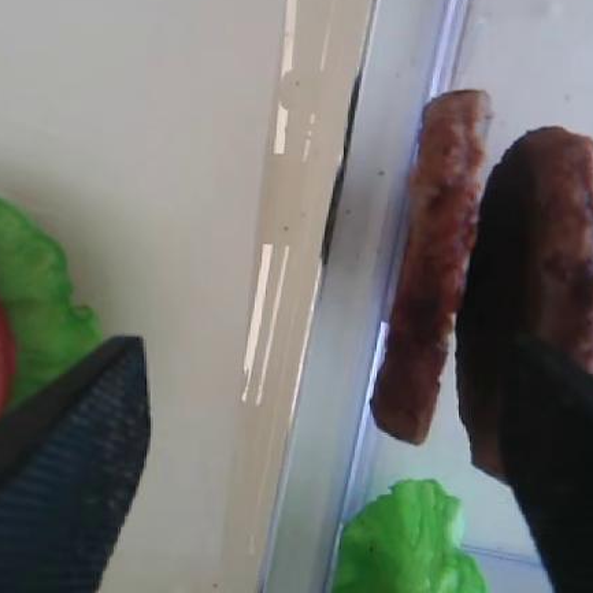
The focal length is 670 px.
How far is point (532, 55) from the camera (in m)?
0.214
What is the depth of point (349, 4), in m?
0.212
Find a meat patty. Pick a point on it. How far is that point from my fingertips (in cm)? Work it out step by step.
Where the fingertips would meet: at (323, 379), depth ≈ 12.2 cm
Meat patty: at (445, 188), depth ≈ 13.6 cm
Forward = object depth - fingertip depth = 13.6 - 12.2 = 1.4 cm
Right of the fingertips ≈ 2.5 cm
Down from the fingertips ≈ -3.6 cm
Total distance = sqrt(forward^2 + right^2 + down^2) = sqrt(1.4^2 + 2.5^2 + (-3.6)^2) = 4.6 cm
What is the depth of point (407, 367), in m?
0.142
